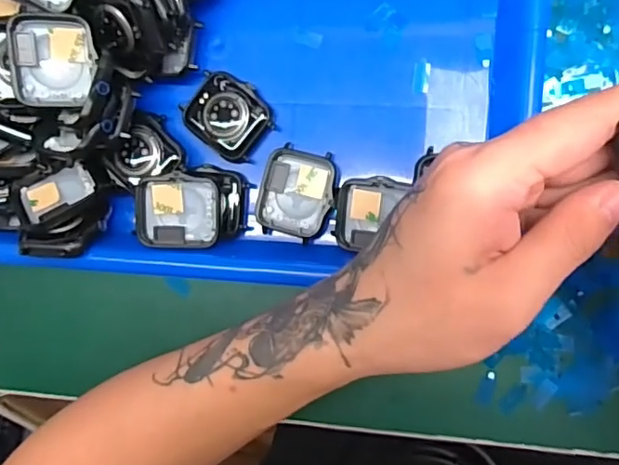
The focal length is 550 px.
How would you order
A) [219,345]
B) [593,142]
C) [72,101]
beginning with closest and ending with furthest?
1. [593,142]
2. [219,345]
3. [72,101]

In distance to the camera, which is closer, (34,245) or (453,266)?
(453,266)

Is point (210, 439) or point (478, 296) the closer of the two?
point (478, 296)

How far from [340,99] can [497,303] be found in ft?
0.516

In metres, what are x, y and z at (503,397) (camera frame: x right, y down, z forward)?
(0.101, 0.086, 0.283)

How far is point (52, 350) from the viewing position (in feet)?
1.166

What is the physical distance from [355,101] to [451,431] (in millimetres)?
183

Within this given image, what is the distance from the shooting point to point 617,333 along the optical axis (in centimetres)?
27.0

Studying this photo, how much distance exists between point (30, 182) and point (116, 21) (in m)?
0.099

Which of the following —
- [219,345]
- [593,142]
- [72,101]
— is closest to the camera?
[593,142]

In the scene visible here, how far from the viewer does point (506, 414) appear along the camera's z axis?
283 millimetres

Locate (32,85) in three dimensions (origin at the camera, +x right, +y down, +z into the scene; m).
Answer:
(-0.134, -0.071, 0.268)

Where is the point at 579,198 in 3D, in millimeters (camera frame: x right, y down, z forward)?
(92, -12, 183)

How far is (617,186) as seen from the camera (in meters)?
0.179

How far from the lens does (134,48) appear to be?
27.4cm

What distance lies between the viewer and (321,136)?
0.297 metres

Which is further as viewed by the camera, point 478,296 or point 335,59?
point 335,59

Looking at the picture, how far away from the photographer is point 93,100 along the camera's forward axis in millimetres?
264

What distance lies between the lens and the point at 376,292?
191 mm

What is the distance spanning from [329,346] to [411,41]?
170 mm

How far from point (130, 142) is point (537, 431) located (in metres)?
0.260

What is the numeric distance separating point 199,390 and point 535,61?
0.212m

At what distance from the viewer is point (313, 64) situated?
0.966 ft
